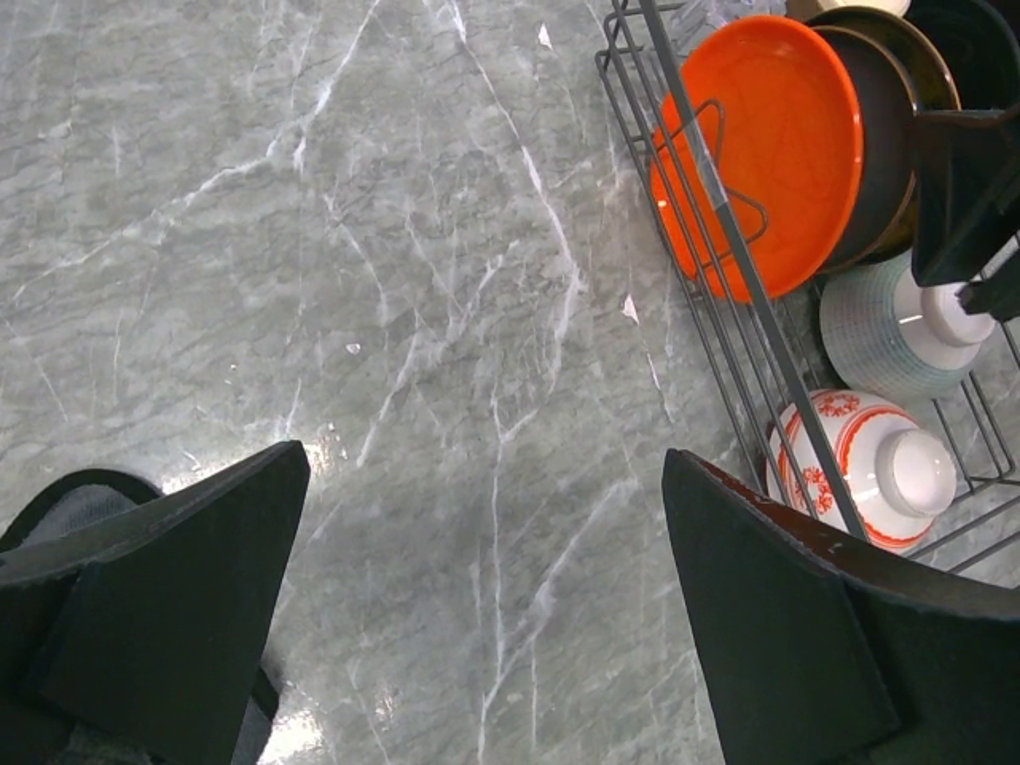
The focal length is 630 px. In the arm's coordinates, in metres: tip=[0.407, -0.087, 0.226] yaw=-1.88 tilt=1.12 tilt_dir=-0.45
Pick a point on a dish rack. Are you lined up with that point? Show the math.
Dish rack: at (781, 354)
Where the gripper would land if it went straight down: (396, 498)
Error right in the picture ≈ 0.169 m
Error up in the picture ≈ 0.067 m
Picture right, in the arm's axes = (cos(yaw), sin(yaw)) = (cos(-1.88), sin(-1.88)) = (-0.304, -0.953)
Picture up, in the arm's axes = (-sin(yaw), cos(yaw)) = (0.953, -0.304)
Move = error right × picture right + error up × picture up = 0.169 × (-0.304, -0.953) + 0.067 × (0.953, -0.304) = (0.012, -0.181) m
Goal = tip + move = (0.407, -0.087) + (0.012, -0.181) = (0.419, -0.268) m
Distance to move = √(0.012² + (-0.181)²) = 0.181 m
Lined up (within 0.02 m)? 0.181 ≥ 0.02, so no
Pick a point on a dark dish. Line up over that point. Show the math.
Dark dish: at (883, 86)
Where the gripper would land if it went straight down: (396, 498)
Error right in the picture ≈ 0.224 m
Error up in the picture ≈ 0.207 m
Picture right, in the arm's axes = (cos(yaw), sin(yaw)) = (cos(-1.88), sin(-1.88)) = (-0.304, -0.953)
Picture up, in the arm's axes = (-sin(yaw), cos(yaw)) = (0.953, -0.304)
Move = error right × picture right + error up × picture up = 0.224 × (-0.304, -0.953) + 0.207 × (0.953, -0.304) = (0.129, -0.276) m
Goal = tip + move = (0.407, -0.087) + (0.129, -0.276) = (0.536, -0.363) m
Distance to move = √(0.129² + (-0.276)²) = 0.305 m
Already lined up (within 0.02 m)? 0.305 ≥ 0.02, so no
